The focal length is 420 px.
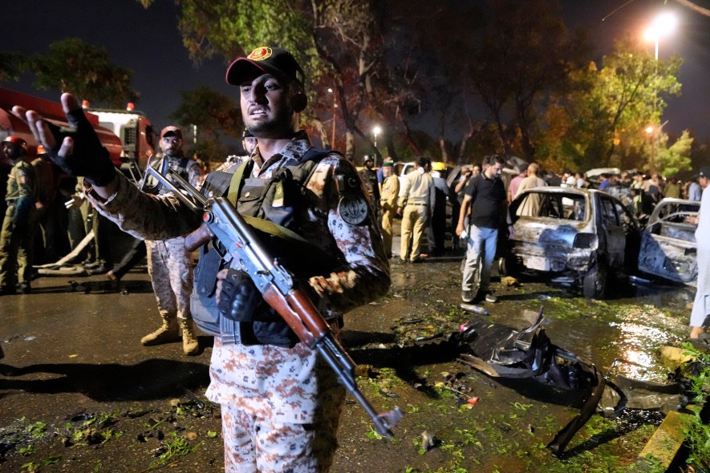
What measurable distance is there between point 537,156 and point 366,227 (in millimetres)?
43915

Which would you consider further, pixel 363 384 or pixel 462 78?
pixel 462 78

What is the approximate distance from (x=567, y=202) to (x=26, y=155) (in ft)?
47.1

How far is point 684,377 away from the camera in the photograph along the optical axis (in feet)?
11.8

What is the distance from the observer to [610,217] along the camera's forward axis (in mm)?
7575

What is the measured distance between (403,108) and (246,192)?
26.6 metres

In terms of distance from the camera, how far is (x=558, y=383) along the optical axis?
360cm

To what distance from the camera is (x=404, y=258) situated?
9.15m

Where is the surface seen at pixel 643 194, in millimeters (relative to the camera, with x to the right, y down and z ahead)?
(9822, -1433, 14368)

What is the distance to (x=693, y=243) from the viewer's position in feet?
22.7

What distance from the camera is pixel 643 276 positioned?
8532 mm

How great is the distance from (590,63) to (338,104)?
57.1 feet

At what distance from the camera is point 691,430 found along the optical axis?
285 centimetres

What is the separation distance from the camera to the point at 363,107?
29140 millimetres

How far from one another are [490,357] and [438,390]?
578 mm

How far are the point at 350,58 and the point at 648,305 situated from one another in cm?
2202

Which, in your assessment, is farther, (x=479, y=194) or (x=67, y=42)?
(x=67, y=42)

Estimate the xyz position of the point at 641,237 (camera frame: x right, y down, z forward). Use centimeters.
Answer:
(533, 2, 787)

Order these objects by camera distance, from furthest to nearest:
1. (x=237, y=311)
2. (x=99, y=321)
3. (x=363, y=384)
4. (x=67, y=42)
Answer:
(x=67, y=42) → (x=99, y=321) → (x=363, y=384) → (x=237, y=311)

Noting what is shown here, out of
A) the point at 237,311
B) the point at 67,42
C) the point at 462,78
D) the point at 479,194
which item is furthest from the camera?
the point at 462,78

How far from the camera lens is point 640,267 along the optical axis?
790 cm

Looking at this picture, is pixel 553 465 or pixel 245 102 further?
pixel 553 465

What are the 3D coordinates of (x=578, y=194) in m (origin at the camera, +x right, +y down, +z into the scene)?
(3.66, -0.69, 6.93)
